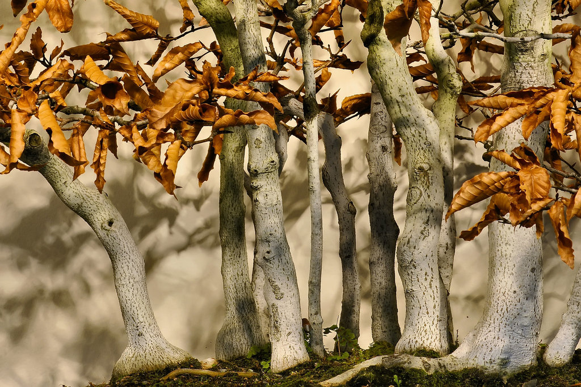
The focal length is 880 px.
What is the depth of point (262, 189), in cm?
54.1
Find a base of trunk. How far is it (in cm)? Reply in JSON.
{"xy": [148, 358], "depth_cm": 58.4}
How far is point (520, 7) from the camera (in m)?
0.531
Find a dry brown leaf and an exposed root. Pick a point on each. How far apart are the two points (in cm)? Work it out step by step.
Dry brown leaf: pixel (479, 190), depth ≈ 46.0 cm
Exposed root: pixel (206, 373), depth ≈ 55.8 cm
Gap in the image plane ≈ 19.2 cm
Depth gap = 55.8 - 46.0 = 9.8 cm
Straight-line distance = √(gap in the image plane² + depth gap²) = √(19.2² + 9.8²) = 21.6 cm
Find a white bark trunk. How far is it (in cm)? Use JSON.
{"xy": [446, 152], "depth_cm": 57.9}
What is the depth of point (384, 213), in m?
0.603
